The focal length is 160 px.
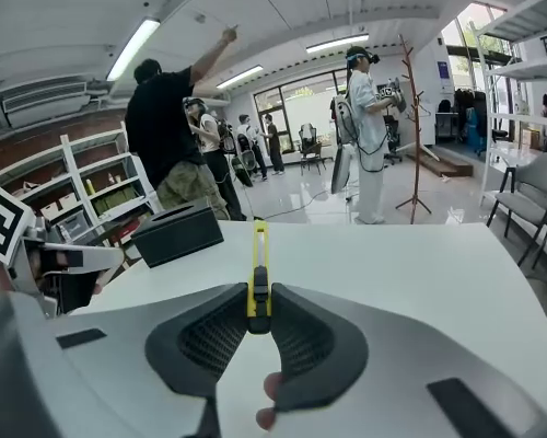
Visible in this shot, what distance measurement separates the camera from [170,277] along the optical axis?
11.82 inches

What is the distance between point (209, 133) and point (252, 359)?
1642 mm

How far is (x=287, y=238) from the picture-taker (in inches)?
14.04

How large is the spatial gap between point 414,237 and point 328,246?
16.4 centimetres

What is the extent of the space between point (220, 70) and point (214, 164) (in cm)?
281.9

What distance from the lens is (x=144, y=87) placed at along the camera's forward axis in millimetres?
626

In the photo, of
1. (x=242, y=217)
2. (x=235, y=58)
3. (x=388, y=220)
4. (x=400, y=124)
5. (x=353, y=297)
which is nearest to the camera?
(x=353, y=297)

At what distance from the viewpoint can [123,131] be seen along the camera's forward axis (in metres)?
1.89

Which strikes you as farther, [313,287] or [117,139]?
[117,139]

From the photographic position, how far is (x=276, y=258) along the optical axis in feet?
1.00

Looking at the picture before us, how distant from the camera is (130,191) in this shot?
2317 millimetres

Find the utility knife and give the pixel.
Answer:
[259,257]

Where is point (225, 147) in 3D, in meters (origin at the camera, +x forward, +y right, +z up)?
(1.557, -0.485, 0.735)

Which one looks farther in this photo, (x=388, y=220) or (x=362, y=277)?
(x=388, y=220)

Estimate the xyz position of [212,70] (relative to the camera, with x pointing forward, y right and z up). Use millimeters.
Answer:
(2639, -1282, 3203)

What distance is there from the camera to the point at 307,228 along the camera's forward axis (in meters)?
0.37

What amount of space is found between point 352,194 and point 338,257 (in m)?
2.31

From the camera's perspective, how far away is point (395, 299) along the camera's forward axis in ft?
0.59
